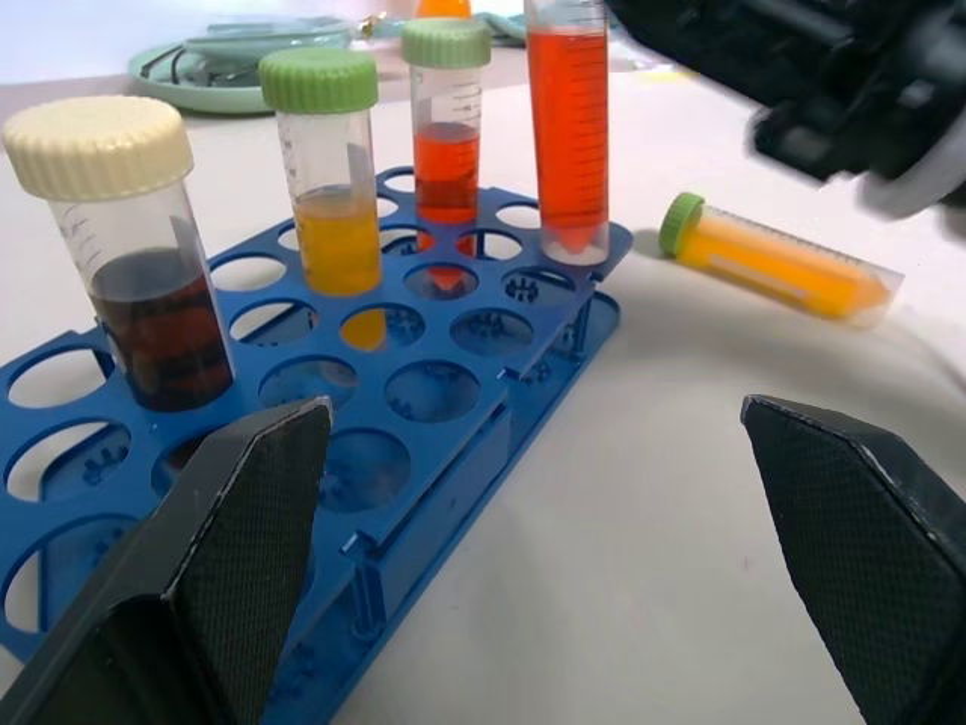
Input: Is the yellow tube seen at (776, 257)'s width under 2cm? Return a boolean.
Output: False
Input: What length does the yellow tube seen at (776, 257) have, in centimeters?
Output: I'd say 11.6cm.
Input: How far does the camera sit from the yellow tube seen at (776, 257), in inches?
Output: The camera is 11.9in from the yellow tube seen at (776, 257).
